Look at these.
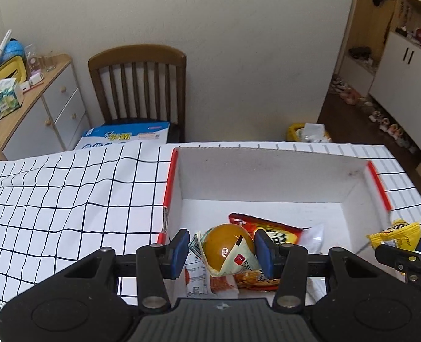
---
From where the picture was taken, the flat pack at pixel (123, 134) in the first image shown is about 928 mm away.
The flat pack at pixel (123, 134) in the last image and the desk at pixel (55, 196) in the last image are 619 mm apart.
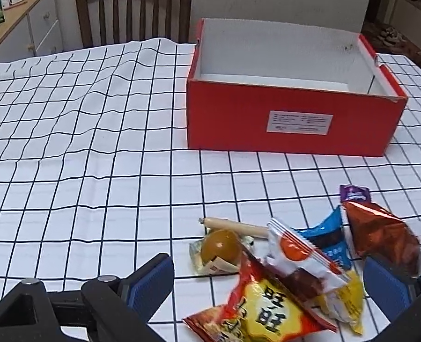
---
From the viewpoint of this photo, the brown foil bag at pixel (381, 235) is 314 mm away.
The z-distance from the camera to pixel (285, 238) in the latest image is 266 mm.
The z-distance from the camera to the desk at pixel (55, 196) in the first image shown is 350 mm.
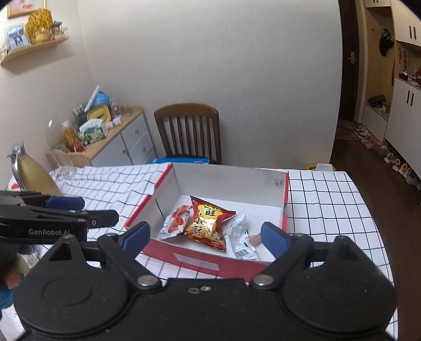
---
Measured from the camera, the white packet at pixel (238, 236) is 387 mm away.
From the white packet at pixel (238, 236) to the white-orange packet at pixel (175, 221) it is 135 mm.
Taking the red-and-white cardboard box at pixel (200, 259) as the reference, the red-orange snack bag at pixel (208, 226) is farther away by 74 mm.
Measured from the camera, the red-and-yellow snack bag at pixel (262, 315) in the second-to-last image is 246 mm away.
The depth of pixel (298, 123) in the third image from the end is 1267 mm.
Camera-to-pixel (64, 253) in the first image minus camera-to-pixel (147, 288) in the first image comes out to 215 mm.
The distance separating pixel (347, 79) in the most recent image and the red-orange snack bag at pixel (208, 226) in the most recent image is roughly 3010 mm.
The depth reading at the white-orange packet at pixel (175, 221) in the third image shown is 401 mm.
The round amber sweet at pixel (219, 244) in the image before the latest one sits 334 mm from the camera.
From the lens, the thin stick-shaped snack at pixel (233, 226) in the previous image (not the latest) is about 358 mm away.
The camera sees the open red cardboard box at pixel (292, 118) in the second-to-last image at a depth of 422 mm.
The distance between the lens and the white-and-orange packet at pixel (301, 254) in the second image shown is 260 mm.
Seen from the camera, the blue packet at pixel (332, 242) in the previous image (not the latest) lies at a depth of 316 mm.
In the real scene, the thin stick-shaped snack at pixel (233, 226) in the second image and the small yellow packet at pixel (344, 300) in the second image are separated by 134 mm, point to point.
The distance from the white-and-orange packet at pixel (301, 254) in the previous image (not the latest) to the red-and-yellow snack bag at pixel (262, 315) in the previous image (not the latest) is 57 mm.
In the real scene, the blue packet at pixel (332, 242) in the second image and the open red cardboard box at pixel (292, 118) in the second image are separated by 171 mm, point to point.
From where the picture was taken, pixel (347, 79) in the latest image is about 1994 mm away.
